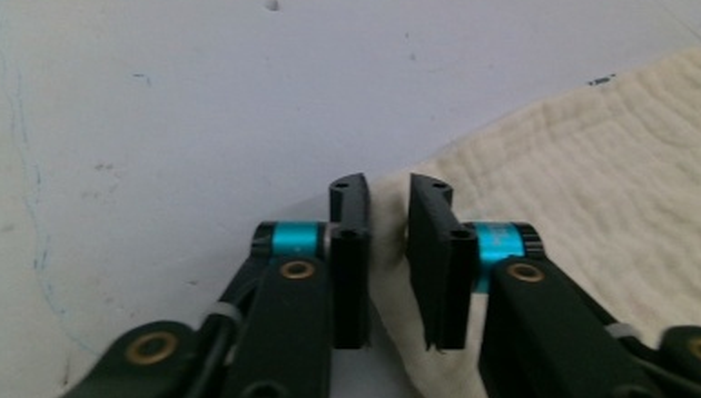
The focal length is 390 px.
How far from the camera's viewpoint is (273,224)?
82mm

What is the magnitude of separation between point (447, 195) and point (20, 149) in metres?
0.119

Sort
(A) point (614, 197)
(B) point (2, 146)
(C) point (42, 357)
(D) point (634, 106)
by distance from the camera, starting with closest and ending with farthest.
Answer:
1. (C) point (42, 357)
2. (B) point (2, 146)
3. (A) point (614, 197)
4. (D) point (634, 106)

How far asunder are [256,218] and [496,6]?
0.489ft

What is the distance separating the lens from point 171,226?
107 mm

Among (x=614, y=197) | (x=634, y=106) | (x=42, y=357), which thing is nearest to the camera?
(x=42, y=357)

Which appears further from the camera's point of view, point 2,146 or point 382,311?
point 2,146

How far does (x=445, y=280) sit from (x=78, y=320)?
0.085 meters

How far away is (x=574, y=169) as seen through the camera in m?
0.136

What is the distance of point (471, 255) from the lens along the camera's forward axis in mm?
74

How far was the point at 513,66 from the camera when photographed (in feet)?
0.528

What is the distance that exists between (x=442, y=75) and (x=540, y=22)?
67 millimetres

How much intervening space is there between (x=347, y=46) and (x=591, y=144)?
0.321ft

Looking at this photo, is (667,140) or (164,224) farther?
(667,140)

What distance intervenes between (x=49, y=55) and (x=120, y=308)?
9.2cm

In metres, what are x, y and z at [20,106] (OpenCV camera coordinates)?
(-0.100, -0.028, 0.117)

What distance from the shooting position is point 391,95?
142mm

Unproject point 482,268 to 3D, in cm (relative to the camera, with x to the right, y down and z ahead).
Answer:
(2.5, 1.3, 7.6)

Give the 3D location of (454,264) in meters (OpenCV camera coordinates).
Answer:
(0.020, 0.012, 0.074)

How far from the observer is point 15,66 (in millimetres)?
123

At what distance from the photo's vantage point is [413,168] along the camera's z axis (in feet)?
0.399

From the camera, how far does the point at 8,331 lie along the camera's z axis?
0.089 m

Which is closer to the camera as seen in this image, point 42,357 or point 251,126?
point 42,357
